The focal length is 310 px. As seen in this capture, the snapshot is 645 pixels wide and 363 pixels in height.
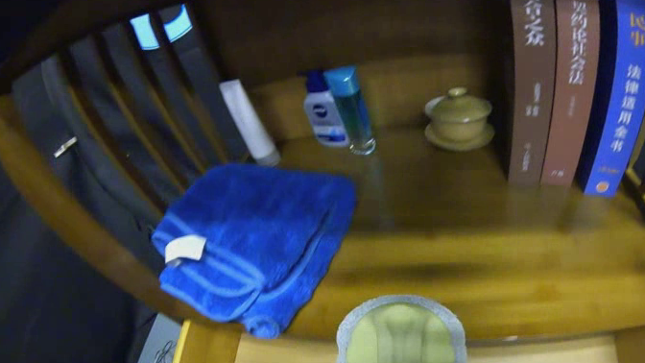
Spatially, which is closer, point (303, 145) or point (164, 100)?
point (164, 100)

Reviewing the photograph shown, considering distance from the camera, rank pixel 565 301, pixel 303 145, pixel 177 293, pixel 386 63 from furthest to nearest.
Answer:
pixel 303 145, pixel 386 63, pixel 177 293, pixel 565 301

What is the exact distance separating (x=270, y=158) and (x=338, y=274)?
256 mm

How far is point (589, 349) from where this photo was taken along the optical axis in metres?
0.193

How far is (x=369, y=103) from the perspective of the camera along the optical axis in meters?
0.447

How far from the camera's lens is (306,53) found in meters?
0.414

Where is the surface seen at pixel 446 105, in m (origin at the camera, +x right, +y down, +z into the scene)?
(0.139, -0.110, 0.345)

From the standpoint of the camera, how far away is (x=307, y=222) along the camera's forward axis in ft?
0.911

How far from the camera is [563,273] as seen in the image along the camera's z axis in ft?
0.626

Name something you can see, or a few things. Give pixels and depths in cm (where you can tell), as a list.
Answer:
- lidded cup (459, 119): 32.9 cm
- folded blue towel (256, 244): 26.4 cm
- pale green brush (400, 354)
- table (490, 249): 23.9 cm

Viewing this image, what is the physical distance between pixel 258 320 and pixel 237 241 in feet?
0.266

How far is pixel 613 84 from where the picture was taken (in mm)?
164

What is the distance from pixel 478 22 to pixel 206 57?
1.196 ft

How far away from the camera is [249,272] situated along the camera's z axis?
0.824ft

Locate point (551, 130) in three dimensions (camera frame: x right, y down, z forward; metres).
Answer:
(0.204, -0.069, 0.235)

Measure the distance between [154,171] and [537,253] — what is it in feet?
1.349

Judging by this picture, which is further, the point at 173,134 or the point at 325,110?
the point at 325,110

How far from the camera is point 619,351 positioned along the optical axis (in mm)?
167
